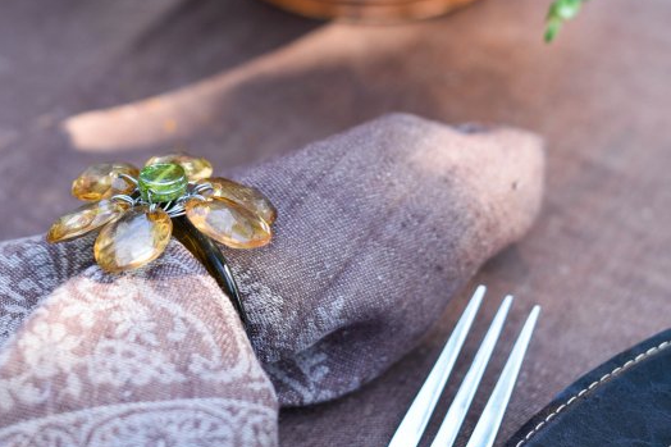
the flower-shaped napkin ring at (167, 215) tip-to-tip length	0.065 m
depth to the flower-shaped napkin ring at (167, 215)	0.577 m
